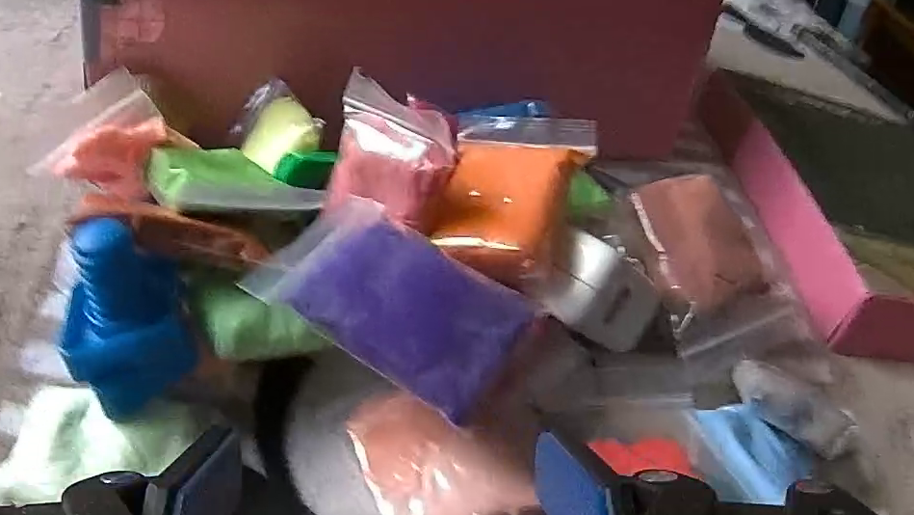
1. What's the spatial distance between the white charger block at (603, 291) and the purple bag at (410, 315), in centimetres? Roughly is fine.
Roughly 6 cm in a straight line.
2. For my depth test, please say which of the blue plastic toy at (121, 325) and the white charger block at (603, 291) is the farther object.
That would be the white charger block.
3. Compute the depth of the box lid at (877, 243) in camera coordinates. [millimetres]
The box lid at (877, 243) sits about 266 mm away.
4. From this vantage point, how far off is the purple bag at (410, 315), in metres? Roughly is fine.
That's 0.18 m.
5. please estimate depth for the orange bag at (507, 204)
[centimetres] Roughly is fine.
Roughly 21 cm.
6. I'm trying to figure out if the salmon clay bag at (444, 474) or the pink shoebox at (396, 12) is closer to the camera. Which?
It looks like the salmon clay bag is nearer.
